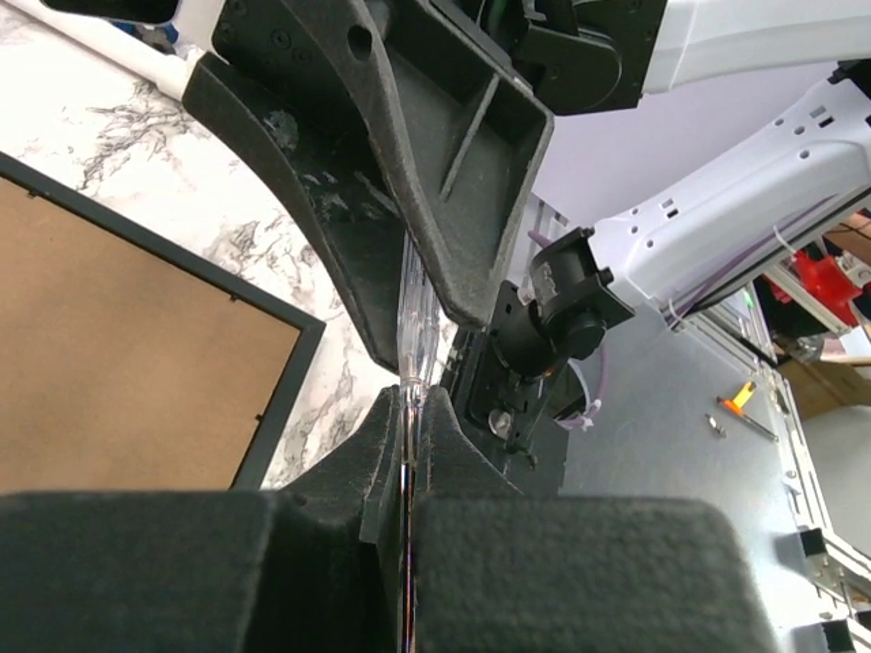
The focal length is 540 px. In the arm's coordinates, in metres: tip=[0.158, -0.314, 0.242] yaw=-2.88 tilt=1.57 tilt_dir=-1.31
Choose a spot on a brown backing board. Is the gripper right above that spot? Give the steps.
Brown backing board: at (140, 374)
Going straight down, the gripper lands at: (225, 586)
Gap right in the image ≈ -0.081 m
Gap up in the image ≈ 0.111 m
Image right, in the arm's axes = (cos(yaw), sin(yaw)) = (cos(-2.88), sin(-2.88)) = (-0.966, -0.259)
Image up, in the arm's axes = (-sin(yaw), cos(yaw)) = (0.259, -0.966)
Move = gap right × image right + gap up × image up = -0.081 × (-0.966, -0.259) + 0.111 × (0.259, -0.966) = (0.107, -0.086) m
Goal = tip + move = (0.158, -0.314) + (0.107, -0.086) = (0.265, -0.400) m
Distance to move = √(0.107² + (-0.086)²) = 0.137 m
Lined up (within 0.02 m)? 0.137 ≥ 0.02, so no
